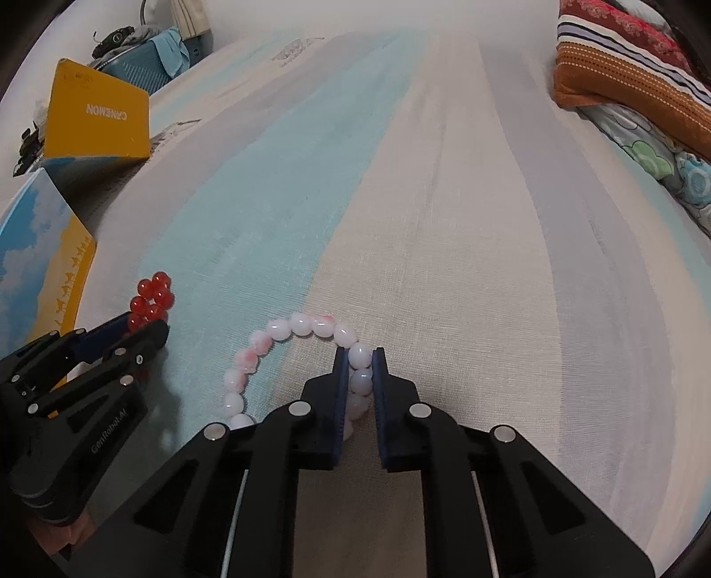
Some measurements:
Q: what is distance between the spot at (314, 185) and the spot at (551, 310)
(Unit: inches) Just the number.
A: 7.7
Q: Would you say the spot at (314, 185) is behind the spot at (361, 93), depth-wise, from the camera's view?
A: no
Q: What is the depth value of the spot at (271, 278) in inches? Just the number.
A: 6.2
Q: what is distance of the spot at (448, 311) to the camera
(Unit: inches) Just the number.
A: 5.7
